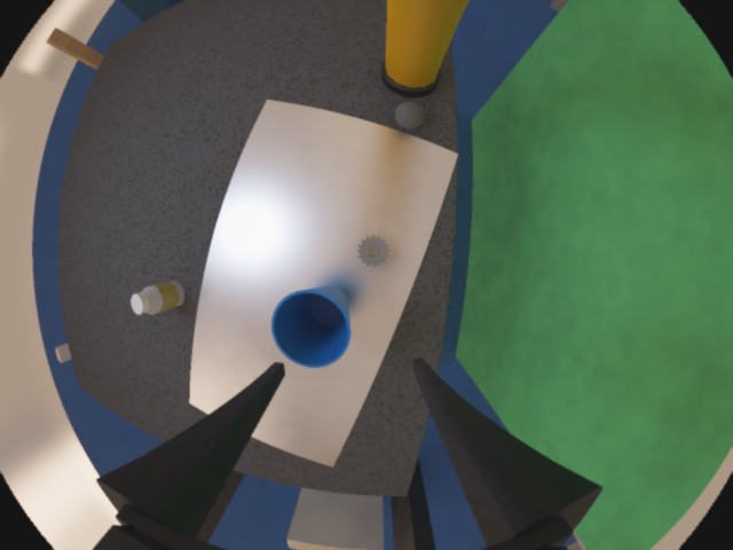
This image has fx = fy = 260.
> Estimate the camera's range to the bottle at column 158, row 298. A rough figure will do.
30cm or so.
> What's the length of the vector from the ball at column 409, row 115 to the cup at column 313, row 325? A rough figure will do.
It's about 30cm.
> Depth estimate for the gear at column 365, row 251, please. A rough figure will do.
Its depth is about 33cm.
> Could you tell me how far apart the bottle at column 158, row 298 and the gear at column 365, row 251 really are? A rough figure will do.
I get 32cm.
> What depth would a depth sensor at the camera report for the ball at column 409, row 115? A rough figure will do.
29cm, roughly.
